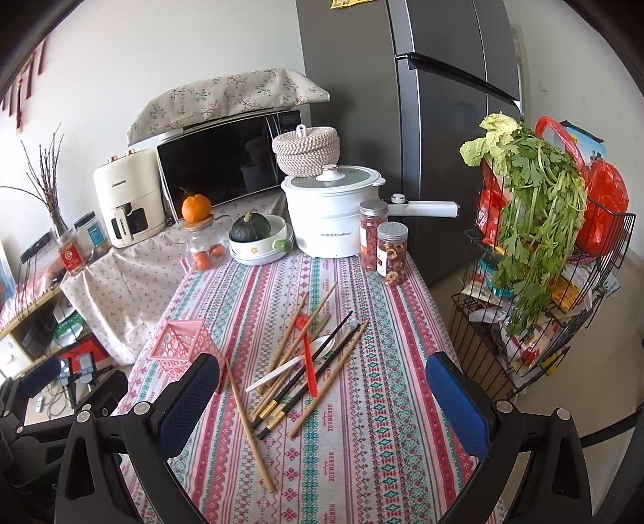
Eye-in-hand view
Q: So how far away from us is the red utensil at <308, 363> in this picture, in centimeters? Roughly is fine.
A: 35 centimeters.
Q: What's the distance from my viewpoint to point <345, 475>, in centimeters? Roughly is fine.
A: Maybe 23 centimeters.
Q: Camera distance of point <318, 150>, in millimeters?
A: About 511 millimeters from the camera.
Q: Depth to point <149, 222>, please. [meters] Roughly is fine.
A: The camera is 0.63 meters from point <149, 222>.
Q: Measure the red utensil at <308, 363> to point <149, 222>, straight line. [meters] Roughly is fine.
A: About 0.68 meters, straight-line.
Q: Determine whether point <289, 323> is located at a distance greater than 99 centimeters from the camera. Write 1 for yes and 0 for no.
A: 0
